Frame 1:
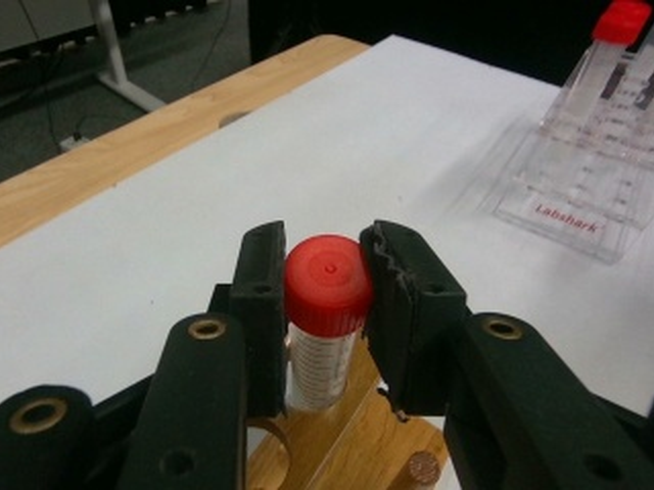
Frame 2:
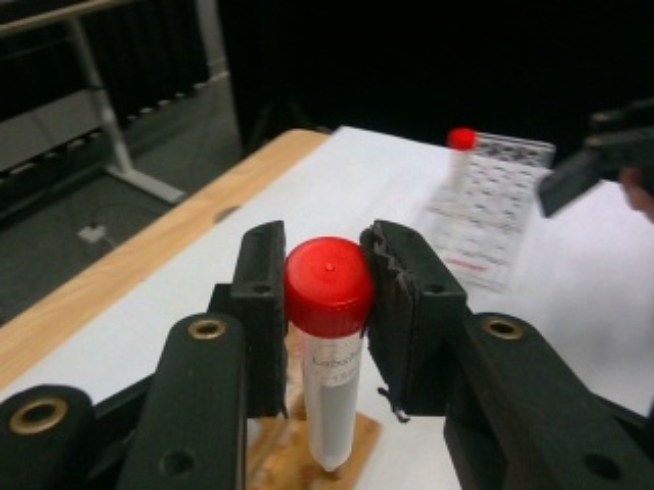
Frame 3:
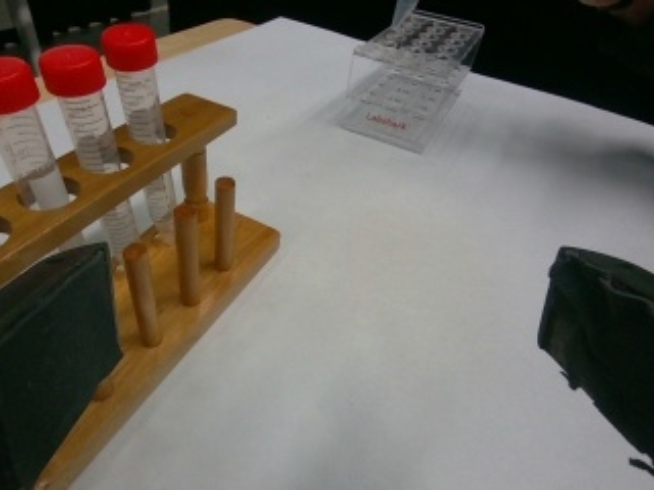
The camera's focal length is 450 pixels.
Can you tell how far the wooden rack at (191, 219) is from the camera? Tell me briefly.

About 18.4 cm.

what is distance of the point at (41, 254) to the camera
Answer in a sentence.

It's 14.8 cm away.

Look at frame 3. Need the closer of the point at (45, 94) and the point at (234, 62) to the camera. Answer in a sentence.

The point at (45, 94) is nearer the lens.

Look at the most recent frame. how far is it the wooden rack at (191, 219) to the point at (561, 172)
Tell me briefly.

Somewhere around 34.6 cm.

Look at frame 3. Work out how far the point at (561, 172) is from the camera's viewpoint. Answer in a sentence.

I'd say 40.6 cm.

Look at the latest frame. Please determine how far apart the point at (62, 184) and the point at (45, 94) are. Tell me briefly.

Just about 35.2 cm.

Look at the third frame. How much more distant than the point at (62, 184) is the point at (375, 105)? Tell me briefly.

Approximately 23.7 cm.

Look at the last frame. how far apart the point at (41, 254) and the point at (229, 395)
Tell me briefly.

Straight line: 10.4 cm.

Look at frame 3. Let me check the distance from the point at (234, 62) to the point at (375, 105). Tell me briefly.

About 20.2 cm, straight-line.

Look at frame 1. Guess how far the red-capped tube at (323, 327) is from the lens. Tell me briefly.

Depth: 8.8 cm.

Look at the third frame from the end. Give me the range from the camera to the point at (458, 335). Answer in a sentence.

I'd say 7.5 cm.

